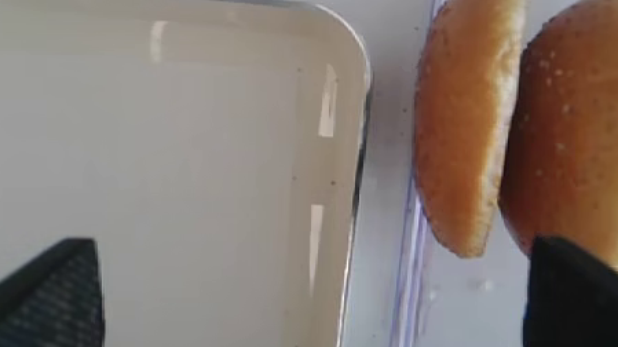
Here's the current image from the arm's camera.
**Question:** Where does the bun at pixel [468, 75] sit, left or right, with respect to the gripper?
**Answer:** Right.

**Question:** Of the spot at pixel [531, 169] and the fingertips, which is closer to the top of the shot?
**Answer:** The spot at pixel [531, 169].

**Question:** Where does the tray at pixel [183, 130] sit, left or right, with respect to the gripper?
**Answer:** Left.

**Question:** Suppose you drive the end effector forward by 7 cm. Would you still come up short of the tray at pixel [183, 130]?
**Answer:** Yes.

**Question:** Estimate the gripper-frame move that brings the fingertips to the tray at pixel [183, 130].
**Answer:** Left 2.2 in; down 1.3 in; forward 6.6 in.

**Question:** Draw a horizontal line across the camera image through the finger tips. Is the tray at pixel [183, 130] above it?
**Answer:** Yes.

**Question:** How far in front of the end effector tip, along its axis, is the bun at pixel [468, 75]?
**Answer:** 2.9 in.

